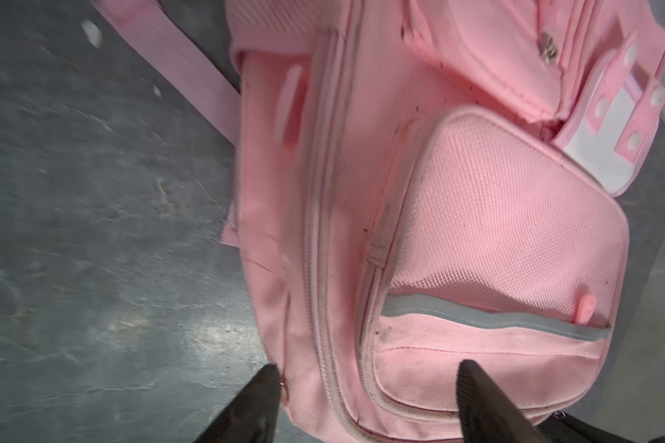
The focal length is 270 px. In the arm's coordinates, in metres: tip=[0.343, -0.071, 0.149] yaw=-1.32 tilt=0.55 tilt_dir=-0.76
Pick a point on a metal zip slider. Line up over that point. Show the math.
Metal zip slider: pixel (550, 52)
Where the gripper would land: (341, 347)
Gap right in the image ≈ 0.142 m
Gap up in the image ≈ 0.136 m
Image right, in the arm's axes = (cos(yaw), sin(yaw)) = (cos(-1.32), sin(-1.32)) = (0.248, -0.969)
Image up, in the arm's axes = (-sin(yaw), cos(yaw)) = (0.969, 0.248)
Move = gap right · image right + gap up · image up = 0.142 · (0.248, -0.969) + 0.136 · (0.969, 0.248) = (0.167, -0.104) m
Target = tip + move = (0.343, -0.071) + (0.167, -0.104) = (0.510, -0.175) m
Distance to move = √(0.167² + (-0.104)²) = 0.197 m
Lined up before the move (within 0.02 m)? 0.197 ≥ 0.02, so no
